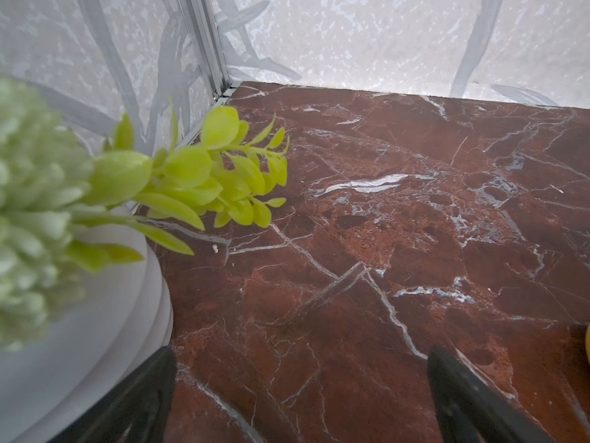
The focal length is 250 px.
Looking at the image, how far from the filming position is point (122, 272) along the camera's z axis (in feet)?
0.361

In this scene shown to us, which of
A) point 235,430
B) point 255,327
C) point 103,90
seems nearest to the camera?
point 235,430

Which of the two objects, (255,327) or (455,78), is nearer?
(255,327)

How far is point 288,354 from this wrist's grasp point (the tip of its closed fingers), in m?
0.074

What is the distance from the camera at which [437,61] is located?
346 millimetres

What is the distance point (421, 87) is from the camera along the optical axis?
0.374 m

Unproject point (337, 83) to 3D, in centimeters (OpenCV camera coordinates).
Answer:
(7.0, -21.4, 40.6)

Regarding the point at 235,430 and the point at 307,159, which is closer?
the point at 235,430

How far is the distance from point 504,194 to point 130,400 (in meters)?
0.301

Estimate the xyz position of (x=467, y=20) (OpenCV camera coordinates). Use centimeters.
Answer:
(22.1, -24.2, 30.8)

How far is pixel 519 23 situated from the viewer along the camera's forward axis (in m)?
0.296

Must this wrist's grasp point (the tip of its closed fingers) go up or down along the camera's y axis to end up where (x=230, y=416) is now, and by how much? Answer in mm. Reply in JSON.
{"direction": "down", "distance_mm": 56}

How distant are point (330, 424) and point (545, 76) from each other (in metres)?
0.470

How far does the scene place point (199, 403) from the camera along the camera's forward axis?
151 millimetres

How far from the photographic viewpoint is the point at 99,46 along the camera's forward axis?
0.270 metres

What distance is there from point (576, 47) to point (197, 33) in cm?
51.2

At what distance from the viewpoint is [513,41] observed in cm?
30.9

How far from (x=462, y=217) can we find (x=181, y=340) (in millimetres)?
245

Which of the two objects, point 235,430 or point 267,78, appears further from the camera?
point 267,78

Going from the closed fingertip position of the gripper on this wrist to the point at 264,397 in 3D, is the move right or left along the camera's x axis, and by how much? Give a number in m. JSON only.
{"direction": "left", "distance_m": 0.022}

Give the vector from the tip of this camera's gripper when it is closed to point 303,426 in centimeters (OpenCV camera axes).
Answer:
(0.1, 5.8, 4.4)

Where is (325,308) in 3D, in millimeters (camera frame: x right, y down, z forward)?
(22, 59, 178)

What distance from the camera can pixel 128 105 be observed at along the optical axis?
0.312 metres

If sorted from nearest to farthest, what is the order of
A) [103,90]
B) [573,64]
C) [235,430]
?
[235,430]
[103,90]
[573,64]

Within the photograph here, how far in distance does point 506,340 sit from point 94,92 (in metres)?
0.424

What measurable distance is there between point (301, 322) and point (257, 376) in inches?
1.61

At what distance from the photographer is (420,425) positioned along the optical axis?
0.445 ft
